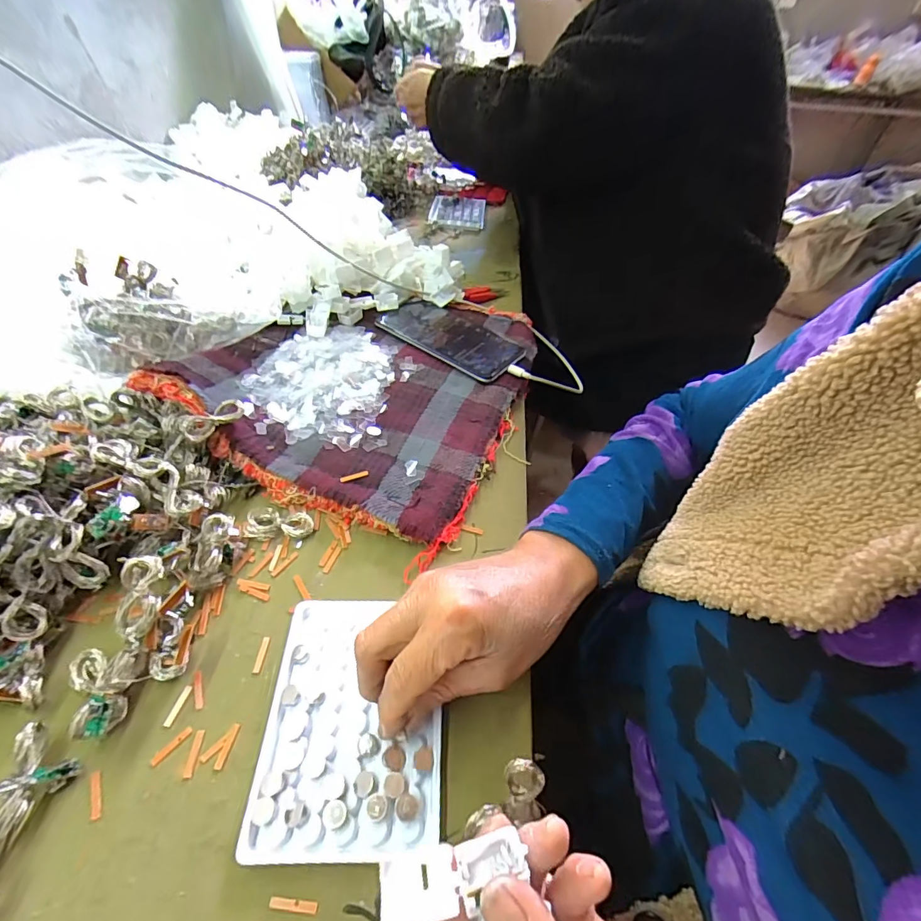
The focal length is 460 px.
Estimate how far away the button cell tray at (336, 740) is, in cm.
25.9
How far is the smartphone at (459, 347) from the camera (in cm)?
50.8
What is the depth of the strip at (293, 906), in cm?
20.7
